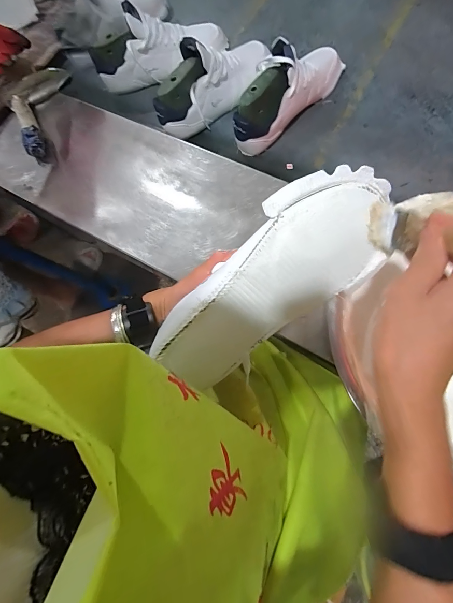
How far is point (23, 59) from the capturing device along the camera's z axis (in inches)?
28.46

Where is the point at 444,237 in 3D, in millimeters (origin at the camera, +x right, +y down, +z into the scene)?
(149, -44, 191)

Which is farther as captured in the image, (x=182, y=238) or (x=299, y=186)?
(x=182, y=238)

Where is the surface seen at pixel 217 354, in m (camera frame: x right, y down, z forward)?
(-0.004, 0.047, 0.320)

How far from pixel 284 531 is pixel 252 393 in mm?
141

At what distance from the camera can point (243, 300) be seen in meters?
0.295

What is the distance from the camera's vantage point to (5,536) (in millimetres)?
170

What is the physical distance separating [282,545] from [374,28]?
0.901 metres

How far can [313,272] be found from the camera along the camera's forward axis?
281 mm

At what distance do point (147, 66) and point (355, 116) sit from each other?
452 millimetres

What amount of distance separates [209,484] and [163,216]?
1.550ft

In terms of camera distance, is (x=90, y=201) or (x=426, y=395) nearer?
(x=426, y=395)

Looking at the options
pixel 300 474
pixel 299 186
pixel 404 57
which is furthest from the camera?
pixel 404 57

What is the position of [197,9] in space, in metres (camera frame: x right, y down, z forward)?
(-0.072, -0.758, 0.742)

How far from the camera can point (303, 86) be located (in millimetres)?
518

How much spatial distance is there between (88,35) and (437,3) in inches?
29.43

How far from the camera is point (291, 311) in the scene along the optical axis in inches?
11.82

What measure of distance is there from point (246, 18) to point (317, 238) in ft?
2.581

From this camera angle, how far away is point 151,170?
1.970 ft

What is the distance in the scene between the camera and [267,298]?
29.4 centimetres

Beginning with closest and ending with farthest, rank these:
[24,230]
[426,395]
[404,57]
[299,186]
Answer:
[426,395] → [299,186] → [404,57] → [24,230]

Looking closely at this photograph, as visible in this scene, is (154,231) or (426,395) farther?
(154,231)

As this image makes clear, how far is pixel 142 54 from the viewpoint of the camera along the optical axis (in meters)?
0.627
